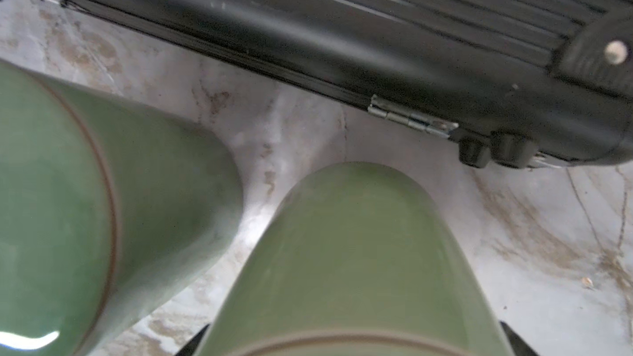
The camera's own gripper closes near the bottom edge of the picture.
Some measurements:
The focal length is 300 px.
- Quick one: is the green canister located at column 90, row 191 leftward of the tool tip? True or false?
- true
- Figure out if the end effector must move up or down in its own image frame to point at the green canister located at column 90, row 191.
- up
